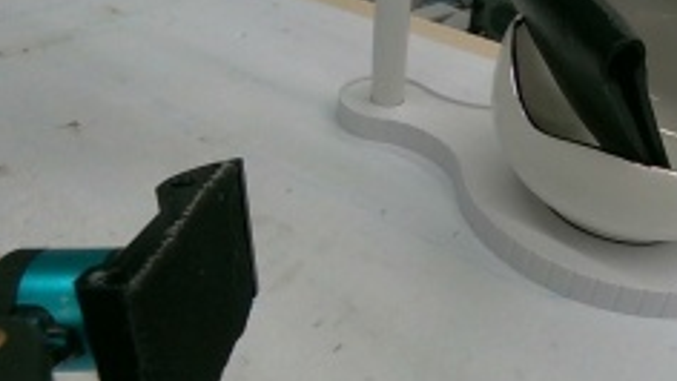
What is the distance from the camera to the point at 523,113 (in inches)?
9.58

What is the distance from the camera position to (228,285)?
10.0 cm

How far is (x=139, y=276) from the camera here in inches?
2.92

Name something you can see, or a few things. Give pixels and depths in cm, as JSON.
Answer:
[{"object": "white bowl", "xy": [615, 176], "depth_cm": 22.2}]

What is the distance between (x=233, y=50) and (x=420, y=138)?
180 mm

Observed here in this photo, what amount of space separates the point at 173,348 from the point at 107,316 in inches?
0.46

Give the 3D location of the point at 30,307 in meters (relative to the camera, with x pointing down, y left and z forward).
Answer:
(0.015, 0.038, 0.082)

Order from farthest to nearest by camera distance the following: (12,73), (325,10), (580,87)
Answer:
(325,10) > (12,73) > (580,87)

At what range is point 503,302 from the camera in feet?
0.840

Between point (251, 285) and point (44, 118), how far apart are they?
12.25 inches

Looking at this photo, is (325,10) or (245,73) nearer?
(245,73)

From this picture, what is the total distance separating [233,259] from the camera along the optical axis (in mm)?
103

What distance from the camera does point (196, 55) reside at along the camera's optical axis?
453 mm

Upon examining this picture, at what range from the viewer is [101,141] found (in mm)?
361

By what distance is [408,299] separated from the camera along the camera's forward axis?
25.8 cm

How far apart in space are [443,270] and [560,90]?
9.5 cm

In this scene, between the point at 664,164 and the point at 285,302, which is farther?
the point at 285,302

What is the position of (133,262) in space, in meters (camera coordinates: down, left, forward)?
(0.009, 0.024, 0.077)
